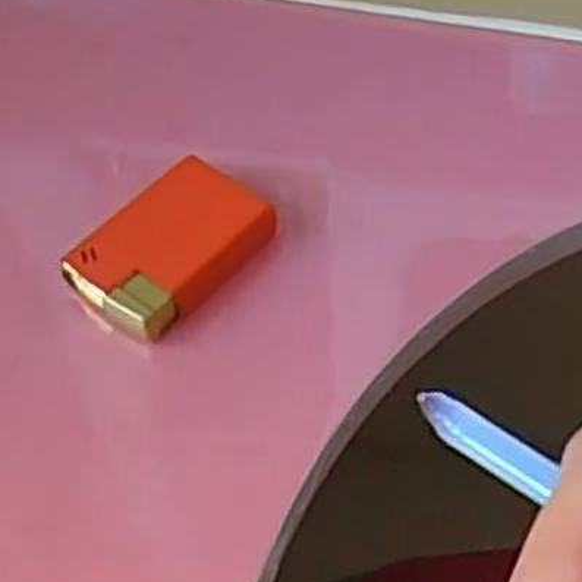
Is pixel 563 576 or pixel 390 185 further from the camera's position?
pixel 390 185

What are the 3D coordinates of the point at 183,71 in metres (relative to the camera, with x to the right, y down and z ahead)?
(-0.073, -0.151, 0.719)

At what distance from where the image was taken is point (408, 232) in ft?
2.675

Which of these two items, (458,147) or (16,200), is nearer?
(458,147)

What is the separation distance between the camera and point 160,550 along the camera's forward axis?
1257mm

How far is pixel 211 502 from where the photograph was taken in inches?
49.07

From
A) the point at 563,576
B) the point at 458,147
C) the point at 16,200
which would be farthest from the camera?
the point at 16,200

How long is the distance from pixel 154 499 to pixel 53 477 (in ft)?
0.386

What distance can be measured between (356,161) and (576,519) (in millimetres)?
633

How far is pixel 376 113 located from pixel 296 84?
62 millimetres

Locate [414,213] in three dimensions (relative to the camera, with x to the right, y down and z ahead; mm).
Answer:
(96, -61, 806)

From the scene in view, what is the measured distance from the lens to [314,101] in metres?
0.732

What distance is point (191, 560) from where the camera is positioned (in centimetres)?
126.3

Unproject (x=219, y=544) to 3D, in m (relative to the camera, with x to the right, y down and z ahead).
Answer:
(-0.084, 0.301, 1.265)

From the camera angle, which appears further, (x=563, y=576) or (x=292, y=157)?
(x=292, y=157)

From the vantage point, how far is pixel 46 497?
1200 mm

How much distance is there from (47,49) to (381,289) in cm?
31.7

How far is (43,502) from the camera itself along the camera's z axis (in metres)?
1.203

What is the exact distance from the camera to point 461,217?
2.648ft

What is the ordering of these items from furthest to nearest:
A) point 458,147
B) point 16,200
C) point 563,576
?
point 16,200, point 458,147, point 563,576

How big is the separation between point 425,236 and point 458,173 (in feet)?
0.204

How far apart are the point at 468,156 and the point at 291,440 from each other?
0.557 meters

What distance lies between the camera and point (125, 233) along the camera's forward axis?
320 mm
